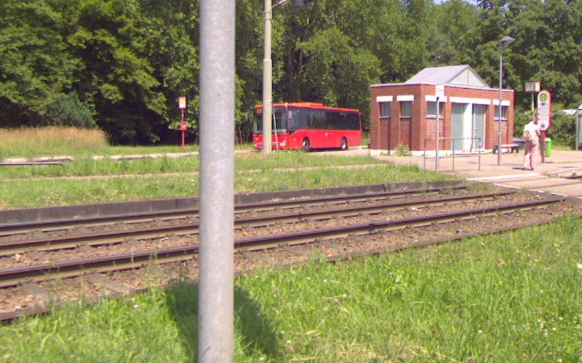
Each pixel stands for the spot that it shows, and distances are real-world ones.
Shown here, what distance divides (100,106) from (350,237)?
4068 centimetres

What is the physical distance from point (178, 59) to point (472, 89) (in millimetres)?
23736

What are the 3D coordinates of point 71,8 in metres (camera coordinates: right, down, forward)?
(-15.02, -11.42, 44.01)

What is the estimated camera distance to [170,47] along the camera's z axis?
48673mm

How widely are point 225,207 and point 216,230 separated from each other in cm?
242

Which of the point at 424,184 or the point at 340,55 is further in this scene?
the point at 340,55

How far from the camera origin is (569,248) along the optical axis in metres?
6.38

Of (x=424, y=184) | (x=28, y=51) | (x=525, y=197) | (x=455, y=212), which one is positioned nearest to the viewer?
(x=455, y=212)

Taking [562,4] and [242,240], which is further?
[562,4]

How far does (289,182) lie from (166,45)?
36.2 m

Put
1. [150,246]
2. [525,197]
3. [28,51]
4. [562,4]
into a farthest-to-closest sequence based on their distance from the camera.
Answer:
[562,4], [28,51], [525,197], [150,246]

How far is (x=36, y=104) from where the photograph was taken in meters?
39.9

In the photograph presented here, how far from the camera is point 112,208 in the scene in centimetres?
1103

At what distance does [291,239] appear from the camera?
8.53 m

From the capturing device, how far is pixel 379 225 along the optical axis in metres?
9.89

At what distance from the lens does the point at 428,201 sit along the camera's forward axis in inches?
520

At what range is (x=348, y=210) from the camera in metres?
11.6

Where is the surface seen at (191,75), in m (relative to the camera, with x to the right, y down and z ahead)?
(-7.49, -7.71, 48.99)

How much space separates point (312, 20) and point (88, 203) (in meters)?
66.3

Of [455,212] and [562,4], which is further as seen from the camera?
[562,4]

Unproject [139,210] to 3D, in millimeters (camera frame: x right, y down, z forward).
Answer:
(-2436, 460, 10551)

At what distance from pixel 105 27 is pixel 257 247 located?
39781 millimetres

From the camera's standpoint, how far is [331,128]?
149 ft
